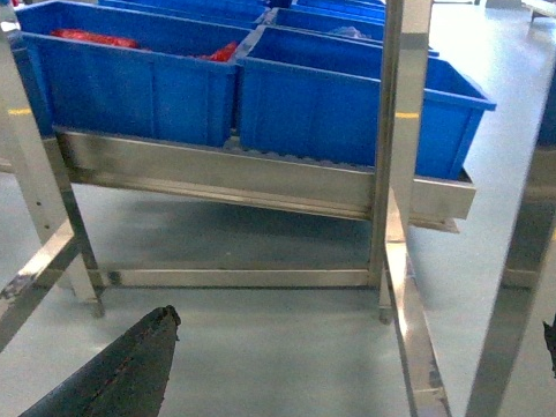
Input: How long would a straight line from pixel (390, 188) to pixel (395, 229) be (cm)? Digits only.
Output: 7.6
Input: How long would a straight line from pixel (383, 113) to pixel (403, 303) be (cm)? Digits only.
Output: 30.4
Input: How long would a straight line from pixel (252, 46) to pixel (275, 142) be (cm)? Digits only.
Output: 18.8
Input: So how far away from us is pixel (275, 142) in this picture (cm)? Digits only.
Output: 89.7
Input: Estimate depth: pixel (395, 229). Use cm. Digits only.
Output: 76.4
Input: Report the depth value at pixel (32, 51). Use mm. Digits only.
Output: 829
